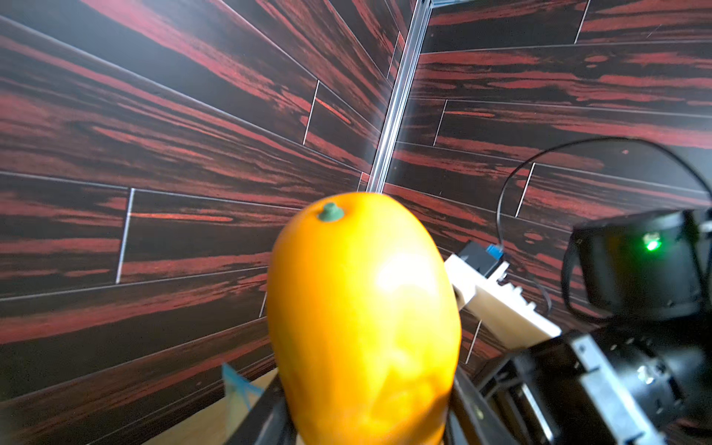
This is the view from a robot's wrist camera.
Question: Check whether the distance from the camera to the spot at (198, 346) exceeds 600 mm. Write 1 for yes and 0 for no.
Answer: 0

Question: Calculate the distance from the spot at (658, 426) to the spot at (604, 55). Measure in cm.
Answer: 60.2

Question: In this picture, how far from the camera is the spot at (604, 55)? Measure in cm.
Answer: 47.1

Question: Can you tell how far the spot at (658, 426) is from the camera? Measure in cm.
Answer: 13.6

